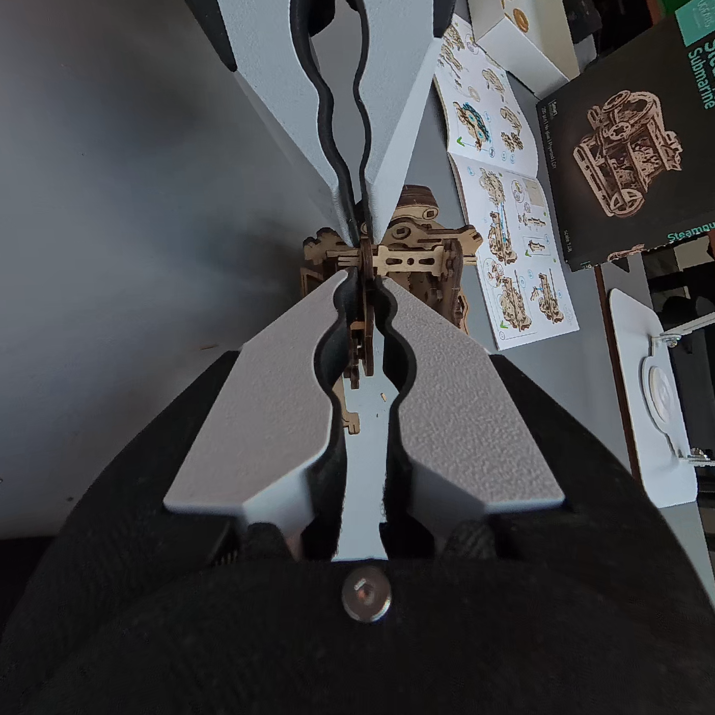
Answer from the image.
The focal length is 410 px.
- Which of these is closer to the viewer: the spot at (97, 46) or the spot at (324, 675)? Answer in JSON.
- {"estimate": "spot at (324, 675)"}
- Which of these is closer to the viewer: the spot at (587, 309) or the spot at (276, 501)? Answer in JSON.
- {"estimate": "spot at (276, 501)"}
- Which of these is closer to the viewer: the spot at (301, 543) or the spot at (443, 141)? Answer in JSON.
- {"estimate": "spot at (301, 543)"}
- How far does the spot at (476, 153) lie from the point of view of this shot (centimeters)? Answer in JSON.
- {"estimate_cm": 31.1}
